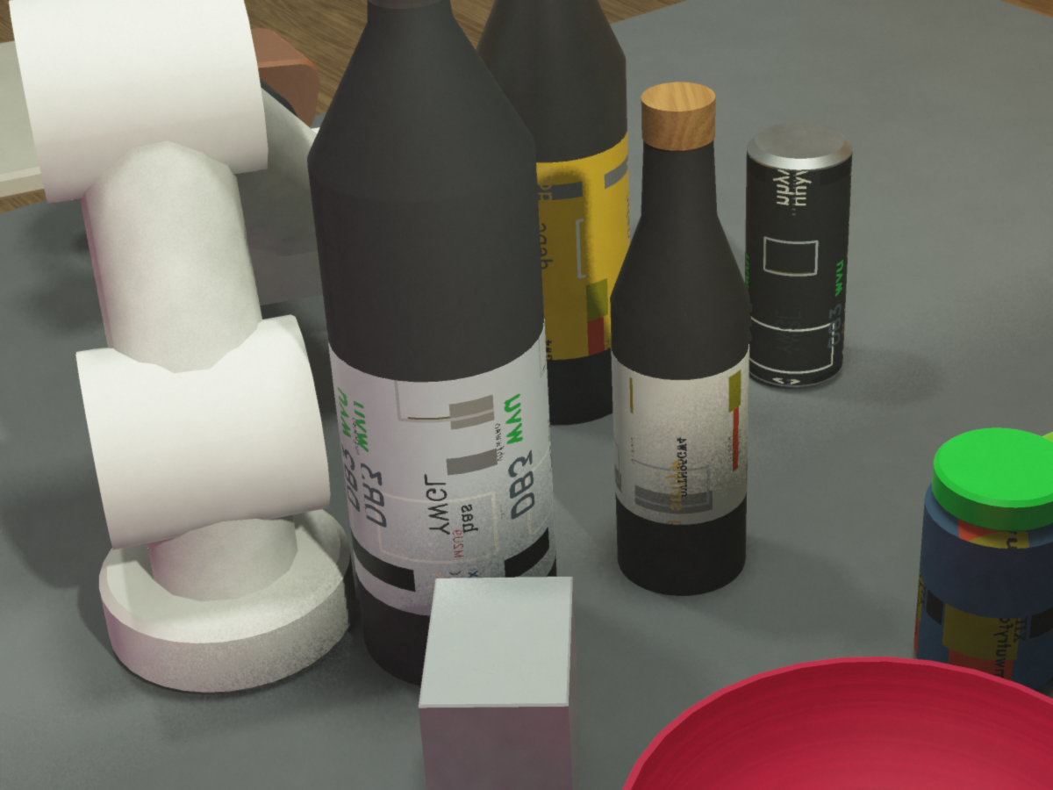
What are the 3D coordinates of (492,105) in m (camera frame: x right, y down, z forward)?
(-0.013, -0.108, 0.705)

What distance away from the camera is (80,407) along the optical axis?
1027 mm

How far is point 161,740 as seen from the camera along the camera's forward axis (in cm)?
79.6

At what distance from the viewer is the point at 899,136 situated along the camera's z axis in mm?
1274

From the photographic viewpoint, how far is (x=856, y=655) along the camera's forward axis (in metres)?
0.82

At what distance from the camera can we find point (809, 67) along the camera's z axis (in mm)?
1384

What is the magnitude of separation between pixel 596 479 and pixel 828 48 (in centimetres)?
58.8

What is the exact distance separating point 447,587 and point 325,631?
0.369 ft

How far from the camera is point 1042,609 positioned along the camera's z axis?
2.508 ft

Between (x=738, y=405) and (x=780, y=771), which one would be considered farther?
(x=738, y=405)

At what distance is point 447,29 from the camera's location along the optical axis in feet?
2.28

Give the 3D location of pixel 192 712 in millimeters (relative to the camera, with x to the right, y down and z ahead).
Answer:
(-143, 136, 810)

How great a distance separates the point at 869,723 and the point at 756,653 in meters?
0.10

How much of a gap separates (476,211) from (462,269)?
0.02 meters

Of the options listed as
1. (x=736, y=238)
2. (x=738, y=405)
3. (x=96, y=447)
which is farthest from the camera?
(x=736, y=238)

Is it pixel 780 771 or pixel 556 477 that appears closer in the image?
pixel 780 771

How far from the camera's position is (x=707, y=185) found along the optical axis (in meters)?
0.78
